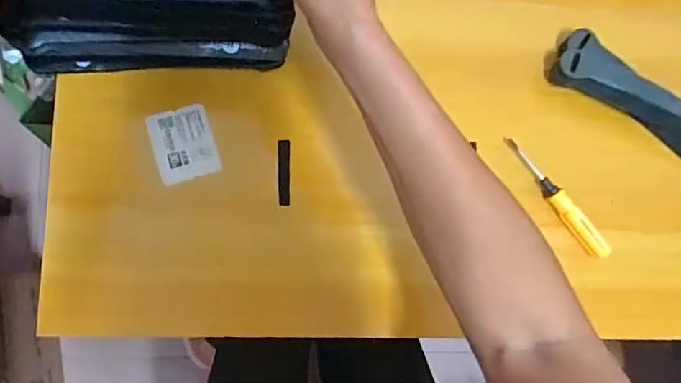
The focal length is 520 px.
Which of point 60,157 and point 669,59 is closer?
point 60,157

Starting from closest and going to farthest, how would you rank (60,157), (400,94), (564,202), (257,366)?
(400,94), (60,157), (564,202), (257,366)

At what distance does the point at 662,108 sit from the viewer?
491 millimetres

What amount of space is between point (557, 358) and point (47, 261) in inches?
13.97

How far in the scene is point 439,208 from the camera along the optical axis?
0.974 ft

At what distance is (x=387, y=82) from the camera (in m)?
0.290

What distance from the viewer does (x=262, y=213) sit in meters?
0.524

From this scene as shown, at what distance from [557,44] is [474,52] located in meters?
0.070

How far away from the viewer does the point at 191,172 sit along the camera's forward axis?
0.411m

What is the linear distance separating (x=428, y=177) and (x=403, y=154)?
0.019 metres

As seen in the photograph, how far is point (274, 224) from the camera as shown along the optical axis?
20.60 inches

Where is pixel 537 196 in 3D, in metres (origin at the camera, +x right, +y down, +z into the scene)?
(0.172, 0.006, 0.473)

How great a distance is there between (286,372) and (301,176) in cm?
20.6

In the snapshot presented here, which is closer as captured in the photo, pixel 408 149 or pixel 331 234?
pixel 408 149

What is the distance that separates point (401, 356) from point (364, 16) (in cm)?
37.6

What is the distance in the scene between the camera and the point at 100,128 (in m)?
0.420

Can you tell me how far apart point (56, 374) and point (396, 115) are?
73.8cm

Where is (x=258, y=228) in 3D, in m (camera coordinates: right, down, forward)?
(-0.085, 0.039, 0.525)

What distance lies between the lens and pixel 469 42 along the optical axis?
1.664ft

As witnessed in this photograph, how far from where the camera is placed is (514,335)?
0.290 metres

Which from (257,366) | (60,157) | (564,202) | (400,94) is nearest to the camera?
(400,94)

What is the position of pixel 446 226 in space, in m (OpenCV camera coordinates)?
(0.059, 0.020, 0.297)

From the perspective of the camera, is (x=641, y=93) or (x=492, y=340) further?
(x=641, y=93)
